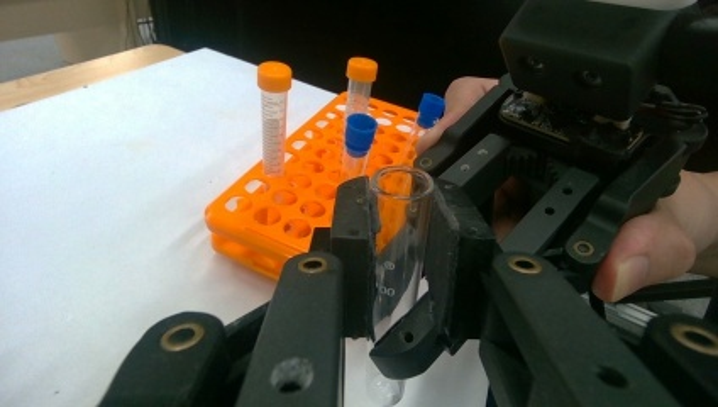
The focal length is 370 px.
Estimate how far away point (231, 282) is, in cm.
25.5
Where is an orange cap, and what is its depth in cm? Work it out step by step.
Location: (275, 72)
Edge pixels: (258, 77), (290, 77)
Size in the image = 290 - 258 = 32 px
Physical size ~ 1.9 cm
Depth = focal length * physical size / size in the image = 370 * 1.9 / 32 = 22.0 cm
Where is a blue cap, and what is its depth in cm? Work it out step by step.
Location: (359, 131)
Edge pixels: (361, 114), (361, 155)
Size in the image = 155 - 114 = 41 px
Physical size ~ 2.1 cm
Depth = focal length * physical size / size in the image = 370 * 2.1 / 41 = 19.0 cm
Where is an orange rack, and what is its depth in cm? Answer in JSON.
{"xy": [263, 216], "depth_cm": 25.0}
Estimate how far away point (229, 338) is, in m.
0.065
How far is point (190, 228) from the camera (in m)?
0.288
